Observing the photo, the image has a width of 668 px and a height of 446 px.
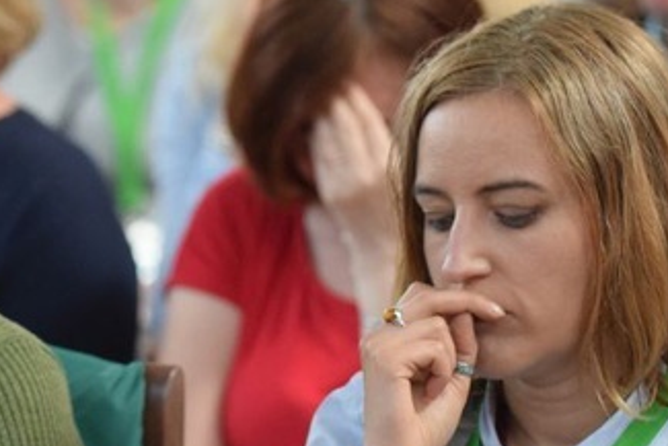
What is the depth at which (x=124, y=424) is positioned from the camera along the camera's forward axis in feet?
14.6

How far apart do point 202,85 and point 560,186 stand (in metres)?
3.76

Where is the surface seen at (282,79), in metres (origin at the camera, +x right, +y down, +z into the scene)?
(-0.06, -0.16, 5.38)

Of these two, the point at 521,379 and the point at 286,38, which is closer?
the point at 521,379

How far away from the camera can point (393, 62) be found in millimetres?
5392

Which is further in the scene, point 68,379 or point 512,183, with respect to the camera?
point 68,379

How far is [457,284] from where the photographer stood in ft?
12.6

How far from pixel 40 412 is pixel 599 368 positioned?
0.62m

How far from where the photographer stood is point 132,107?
28.6 feet

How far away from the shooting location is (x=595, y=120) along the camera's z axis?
3.80 m

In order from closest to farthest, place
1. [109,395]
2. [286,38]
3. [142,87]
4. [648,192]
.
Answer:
[648,192] → [109,395] → [286,38] → [142,87]

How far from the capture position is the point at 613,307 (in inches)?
150

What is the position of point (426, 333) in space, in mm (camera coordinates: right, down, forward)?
(74, 88, 3796)

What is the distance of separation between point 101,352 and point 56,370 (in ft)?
3.51

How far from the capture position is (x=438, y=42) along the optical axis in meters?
4.53

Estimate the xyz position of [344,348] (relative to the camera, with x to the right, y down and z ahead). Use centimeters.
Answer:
(1, 14, 539)

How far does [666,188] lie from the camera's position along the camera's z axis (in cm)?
380

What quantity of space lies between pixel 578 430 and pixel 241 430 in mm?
1494

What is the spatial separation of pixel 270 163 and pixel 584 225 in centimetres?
166

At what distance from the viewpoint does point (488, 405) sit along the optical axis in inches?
159

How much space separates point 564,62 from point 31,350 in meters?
0.72

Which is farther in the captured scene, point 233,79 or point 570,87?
point 233,79

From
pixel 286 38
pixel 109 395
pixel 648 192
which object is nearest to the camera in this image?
pixel 648 192
